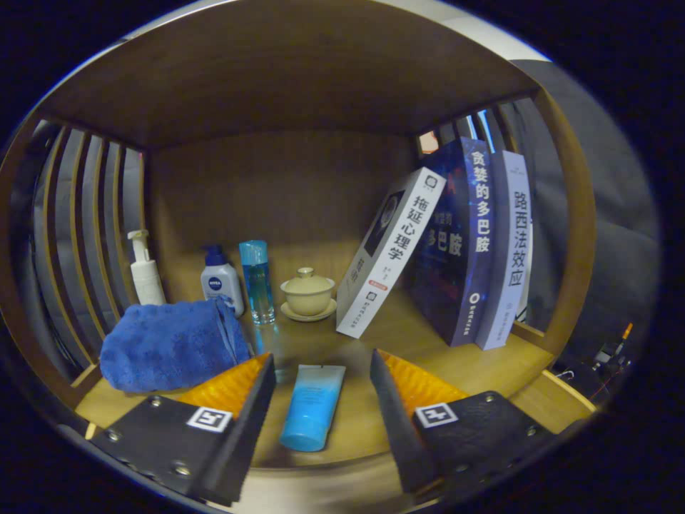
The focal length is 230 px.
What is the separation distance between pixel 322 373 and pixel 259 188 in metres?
0.340

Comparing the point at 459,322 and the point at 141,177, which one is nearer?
the point at 459,322

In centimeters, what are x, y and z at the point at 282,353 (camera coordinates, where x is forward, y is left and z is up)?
(25.0, 7.0, -13.1)

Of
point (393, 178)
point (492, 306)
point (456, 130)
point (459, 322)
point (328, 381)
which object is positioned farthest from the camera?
point (393, 178)

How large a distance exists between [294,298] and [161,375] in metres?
0.211

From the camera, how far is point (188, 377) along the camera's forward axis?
15.5 centimetres

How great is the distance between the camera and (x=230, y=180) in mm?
352

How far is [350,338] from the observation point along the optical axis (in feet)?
0.941

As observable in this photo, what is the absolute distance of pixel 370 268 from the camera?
270mm

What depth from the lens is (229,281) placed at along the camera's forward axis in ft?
1.071

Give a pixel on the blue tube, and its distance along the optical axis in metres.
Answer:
(312,407), 0.135 metres

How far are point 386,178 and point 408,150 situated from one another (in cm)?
9.8

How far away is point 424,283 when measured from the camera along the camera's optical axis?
13.48 inches

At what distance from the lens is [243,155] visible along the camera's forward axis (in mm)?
350

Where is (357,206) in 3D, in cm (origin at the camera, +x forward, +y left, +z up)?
(42.4, -2.9, 10.7)

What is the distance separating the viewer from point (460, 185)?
0.715 feet

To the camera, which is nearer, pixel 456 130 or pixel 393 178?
pixel 456 130

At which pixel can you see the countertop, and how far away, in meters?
(490, 364), 0.194 meters

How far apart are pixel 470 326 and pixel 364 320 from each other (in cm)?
13.1
